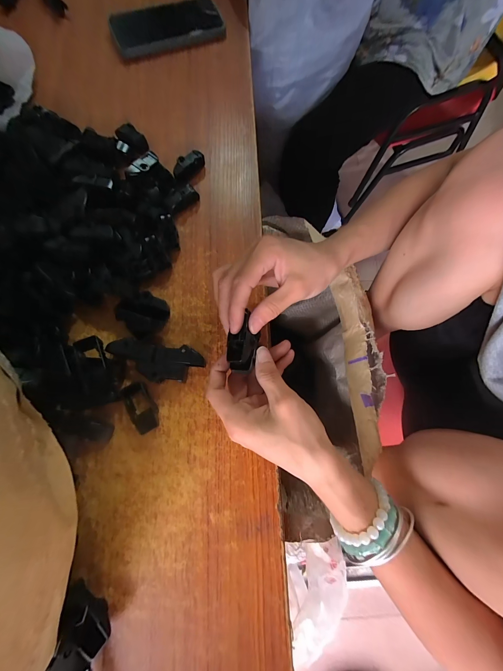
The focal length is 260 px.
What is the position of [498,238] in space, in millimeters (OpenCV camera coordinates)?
(157, -62, 168)

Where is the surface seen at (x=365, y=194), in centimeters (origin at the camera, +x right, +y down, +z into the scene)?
(38.8, -47.9, 90.0)

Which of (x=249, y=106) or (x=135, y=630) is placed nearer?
(x=135, y=630)

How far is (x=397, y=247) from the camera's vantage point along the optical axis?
0.871 ft

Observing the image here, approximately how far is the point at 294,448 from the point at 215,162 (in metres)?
0.361

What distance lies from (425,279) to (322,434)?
0.158 m

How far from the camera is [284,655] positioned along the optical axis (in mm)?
221

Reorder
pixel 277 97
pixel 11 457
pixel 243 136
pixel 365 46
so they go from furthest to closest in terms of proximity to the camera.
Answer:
pixel 365 46 → pixel 277 97 → pixel 243 136 → pixel 11 457

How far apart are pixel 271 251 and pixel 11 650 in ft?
0.928

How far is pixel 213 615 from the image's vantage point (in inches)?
8.97

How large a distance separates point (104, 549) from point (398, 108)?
897 millimetres

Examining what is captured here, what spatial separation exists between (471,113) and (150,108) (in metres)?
0.896

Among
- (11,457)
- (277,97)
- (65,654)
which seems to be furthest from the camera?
(277,97)

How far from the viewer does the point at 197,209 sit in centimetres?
33.1

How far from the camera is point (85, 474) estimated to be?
10.01 inches

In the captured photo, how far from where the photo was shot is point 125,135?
1.099 feet

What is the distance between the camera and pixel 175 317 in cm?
29.9

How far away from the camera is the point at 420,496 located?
0.223m

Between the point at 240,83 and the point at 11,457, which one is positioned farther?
the point at 240,83

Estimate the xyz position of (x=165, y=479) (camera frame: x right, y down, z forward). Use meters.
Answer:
(-0.084, 0.140, 0.256)

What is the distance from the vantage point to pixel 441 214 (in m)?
0.192

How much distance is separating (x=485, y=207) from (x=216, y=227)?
0.845ft

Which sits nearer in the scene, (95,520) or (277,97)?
(95,520)
